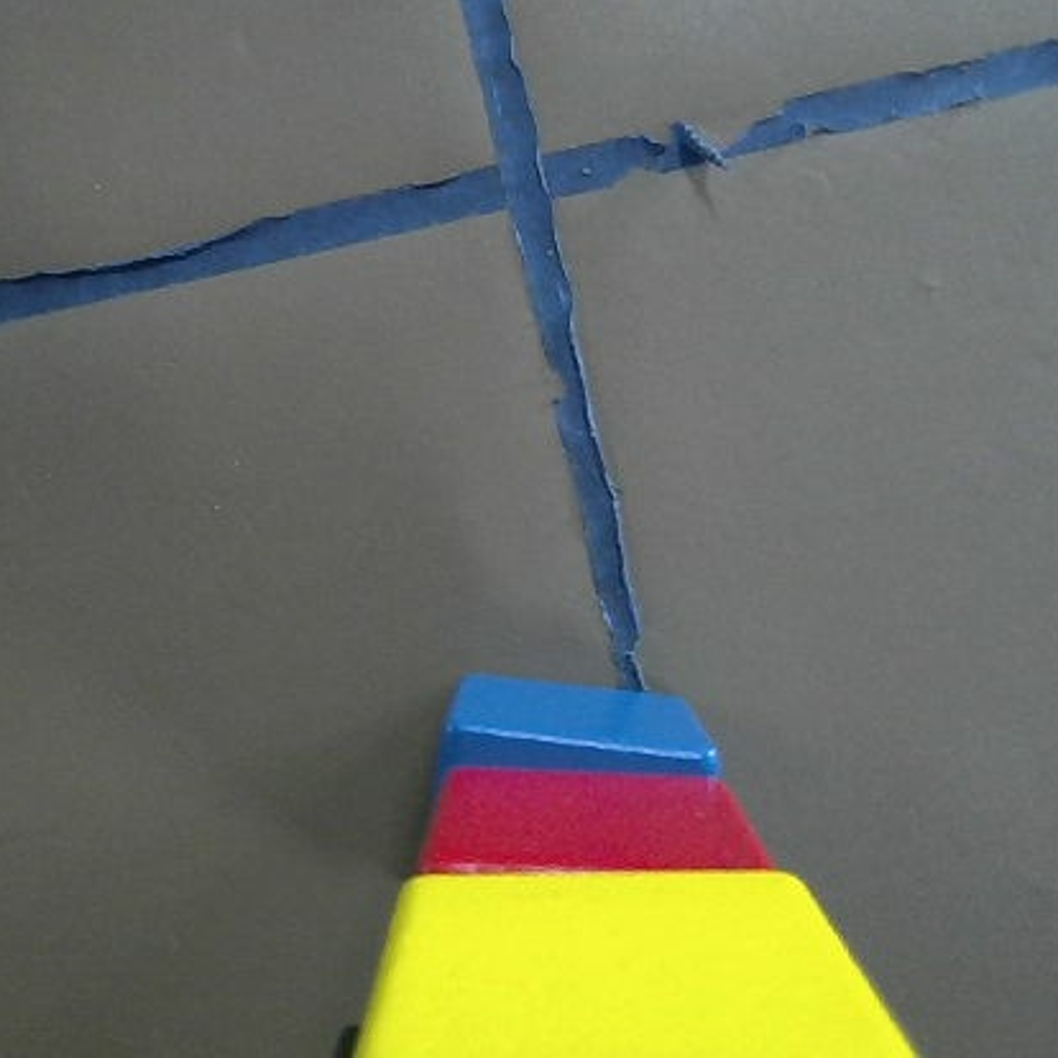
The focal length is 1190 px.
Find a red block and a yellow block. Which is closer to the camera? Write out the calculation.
Red block: pixel (502, 821), depth: about 17.3 cm
Yellow block: pixel (655, 962), depth: about 12.8 cm
Compare the depths: 12.8 < 17.3
Closer to the camera: yellow block
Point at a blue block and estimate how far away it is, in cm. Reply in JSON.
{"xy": [507, 724], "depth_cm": 21.1}
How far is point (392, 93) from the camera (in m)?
0.259
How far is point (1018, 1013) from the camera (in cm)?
25.5
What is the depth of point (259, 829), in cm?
25.6
